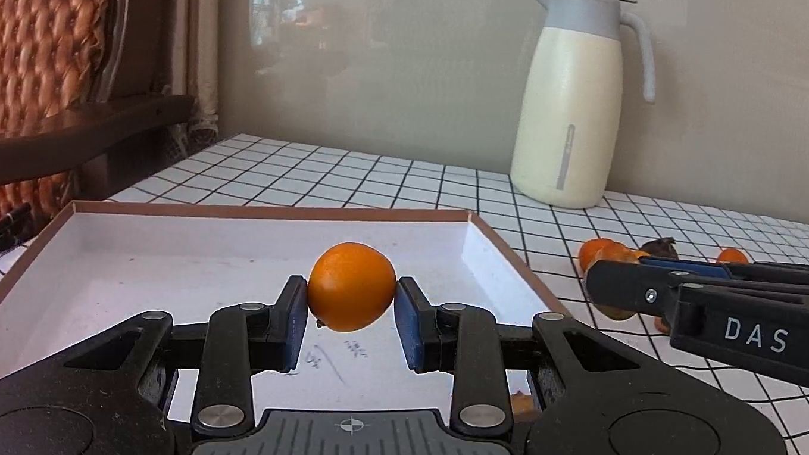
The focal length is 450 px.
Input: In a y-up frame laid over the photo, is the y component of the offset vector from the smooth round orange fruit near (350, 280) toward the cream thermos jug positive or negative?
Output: positive
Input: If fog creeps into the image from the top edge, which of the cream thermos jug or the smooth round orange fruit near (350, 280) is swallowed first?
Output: the cream thermos jug
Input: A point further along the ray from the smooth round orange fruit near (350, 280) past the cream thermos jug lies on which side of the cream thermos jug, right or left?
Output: right
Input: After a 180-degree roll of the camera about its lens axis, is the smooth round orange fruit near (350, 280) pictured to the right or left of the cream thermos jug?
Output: right
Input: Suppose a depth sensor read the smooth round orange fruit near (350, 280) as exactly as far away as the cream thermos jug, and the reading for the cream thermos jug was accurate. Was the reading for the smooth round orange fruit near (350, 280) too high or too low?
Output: too high
